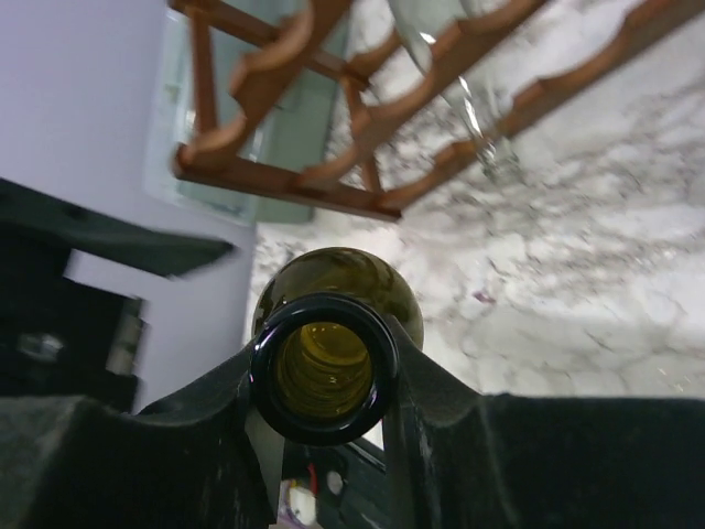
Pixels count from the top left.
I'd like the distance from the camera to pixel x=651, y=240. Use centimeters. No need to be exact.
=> 32
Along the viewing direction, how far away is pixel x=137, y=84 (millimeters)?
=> 713
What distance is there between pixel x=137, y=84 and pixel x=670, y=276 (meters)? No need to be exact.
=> 0.78
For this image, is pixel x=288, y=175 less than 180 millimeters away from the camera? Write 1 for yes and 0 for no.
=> 0
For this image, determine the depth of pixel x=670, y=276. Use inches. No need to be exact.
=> 12
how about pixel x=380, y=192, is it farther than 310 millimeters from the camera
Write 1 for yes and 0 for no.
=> 1
